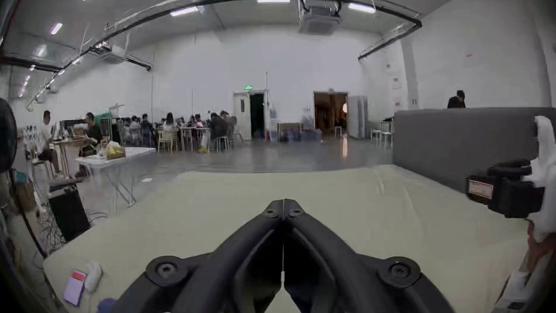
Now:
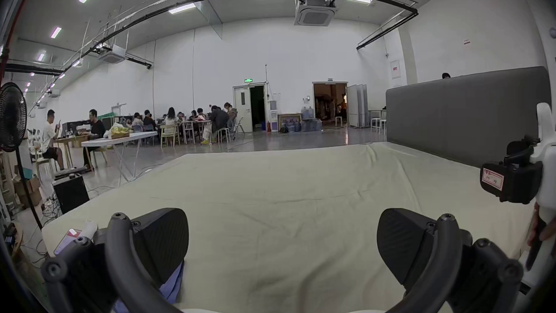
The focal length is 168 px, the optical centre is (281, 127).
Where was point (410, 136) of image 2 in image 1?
[417, 161]
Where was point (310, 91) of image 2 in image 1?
[311, 101]
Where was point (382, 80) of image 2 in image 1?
[382, 91]
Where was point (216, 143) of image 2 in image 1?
[215, 151]
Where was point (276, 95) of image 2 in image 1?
[276, 103]
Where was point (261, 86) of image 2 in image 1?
[261, 94]
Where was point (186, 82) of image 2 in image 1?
[186, 86]
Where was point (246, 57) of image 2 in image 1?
[247, 64]
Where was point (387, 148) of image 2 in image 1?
[394, 174]
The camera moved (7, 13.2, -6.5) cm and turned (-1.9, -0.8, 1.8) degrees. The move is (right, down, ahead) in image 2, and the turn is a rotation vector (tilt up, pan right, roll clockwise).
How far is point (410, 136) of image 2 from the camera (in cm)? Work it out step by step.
In image 1: (417, 161)
Lens distortion: too large to triangulate
Depth ≈ 110.4 cm
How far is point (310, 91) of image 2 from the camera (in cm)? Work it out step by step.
In image 1: (311, 101)
Lens distortion: small
Without the rotation = (311, 101) rotated by (1.9, 0.8, -1.8) degrees = (313, 94)
Parallax in x = 313 - 310 = 3 px, too small to triangulate
Depth ≈ 731.9 cm
